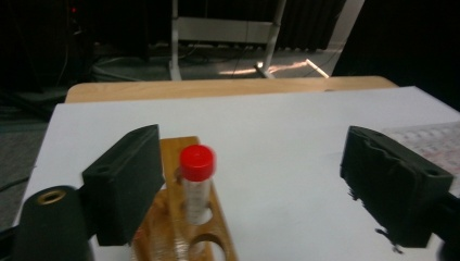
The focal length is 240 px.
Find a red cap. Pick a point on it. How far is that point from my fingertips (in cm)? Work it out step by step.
Where the fingertips would meet: pixel (250, 146), depth ≈ 11.4 cm
Red cap: pixel (196, 154), depth ≈ 13.5 cm
Ahead = object depth − fingertip depth = 13.5 − 11.4 = 2.1 cm
Right of the fingertips ≈ -2.8 cm
Down from the fingertips ≈ 0.6 cm
Straight-line distance = √(ahead² + right² + down²) = √(2.1² + (-2.8)² + 0.6²) = 3.6 cm
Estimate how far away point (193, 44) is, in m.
2.17
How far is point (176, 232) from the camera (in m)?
0.15
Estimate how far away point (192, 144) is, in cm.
20.8
